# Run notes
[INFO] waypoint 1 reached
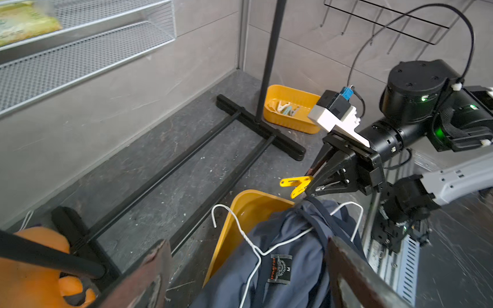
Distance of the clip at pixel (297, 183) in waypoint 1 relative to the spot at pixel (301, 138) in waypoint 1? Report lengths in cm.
~43.9 cm
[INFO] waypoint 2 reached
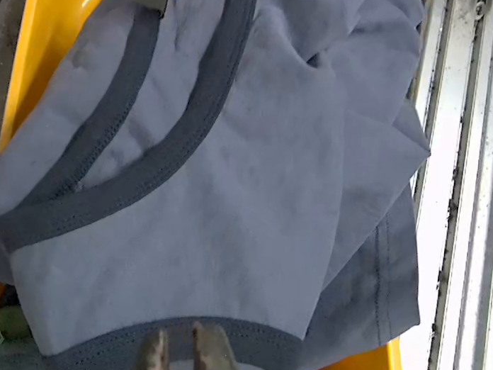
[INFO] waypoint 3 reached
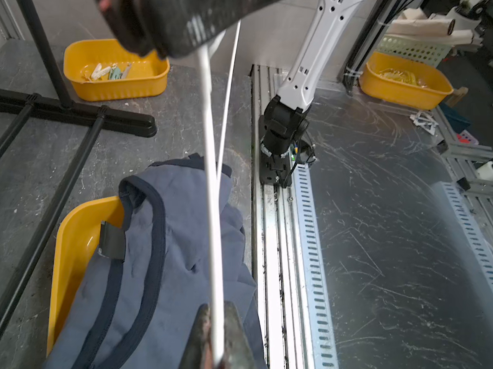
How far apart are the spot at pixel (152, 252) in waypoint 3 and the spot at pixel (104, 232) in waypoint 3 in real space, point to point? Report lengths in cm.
Close to 6.0 cm.
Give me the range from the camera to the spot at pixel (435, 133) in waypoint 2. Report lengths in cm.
The camera is 43.0 cm from the spot at pixel (435, 133) in waypoint 2.
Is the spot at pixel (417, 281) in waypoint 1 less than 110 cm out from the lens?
yes
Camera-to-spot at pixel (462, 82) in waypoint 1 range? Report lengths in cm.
Close to 22.5 cm.
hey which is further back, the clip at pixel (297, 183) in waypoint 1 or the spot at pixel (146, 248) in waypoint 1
The more distant is the spot at pixel (146, 248) in waypoint 1.
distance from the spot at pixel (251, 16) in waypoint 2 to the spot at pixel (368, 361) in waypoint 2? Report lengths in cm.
About 20.5 cm, straight-line.
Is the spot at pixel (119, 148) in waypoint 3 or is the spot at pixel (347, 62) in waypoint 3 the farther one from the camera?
The spot at pixel (347, 62) in waypoint 3, by depth.
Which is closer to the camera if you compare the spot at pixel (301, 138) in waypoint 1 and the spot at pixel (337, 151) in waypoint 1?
The spot at pixel (337, 151) in waypoint 1, it seems.
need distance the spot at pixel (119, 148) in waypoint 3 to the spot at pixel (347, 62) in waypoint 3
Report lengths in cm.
About 69.5 cm apart.
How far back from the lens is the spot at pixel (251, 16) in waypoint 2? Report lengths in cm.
It's roughly 23.9 cm from the lens.
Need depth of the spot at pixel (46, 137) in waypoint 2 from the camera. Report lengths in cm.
23.0 cm or so.
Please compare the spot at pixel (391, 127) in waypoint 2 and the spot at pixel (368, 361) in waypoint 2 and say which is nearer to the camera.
The spot at pixel (391, 127) in waypoint 2, by the look of it.
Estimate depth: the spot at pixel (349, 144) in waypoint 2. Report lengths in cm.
The depth is 26.6 cm.
